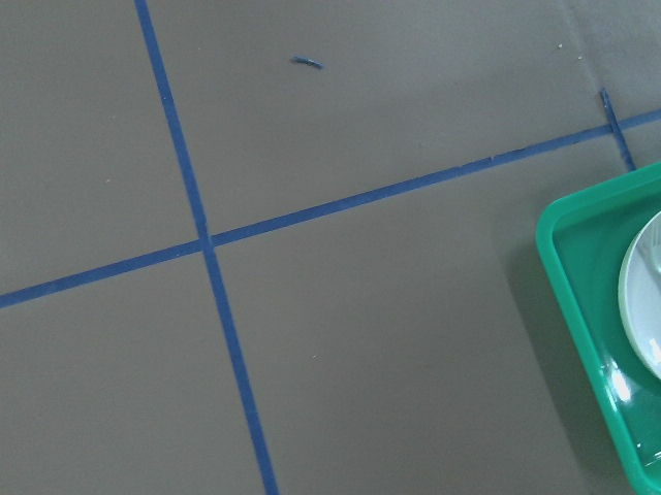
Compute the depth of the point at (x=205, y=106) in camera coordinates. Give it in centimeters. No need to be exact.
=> Approx. 42 centimeters
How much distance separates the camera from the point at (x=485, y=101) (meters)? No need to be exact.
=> Approx. 0.45 meters
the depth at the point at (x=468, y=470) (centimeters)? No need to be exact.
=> Approx. 40 centimeters
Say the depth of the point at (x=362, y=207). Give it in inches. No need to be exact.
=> Approx. 17 inches
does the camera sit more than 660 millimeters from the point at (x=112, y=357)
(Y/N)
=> N
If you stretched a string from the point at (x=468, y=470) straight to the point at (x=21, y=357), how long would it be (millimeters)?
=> Approx. 366 millimeters
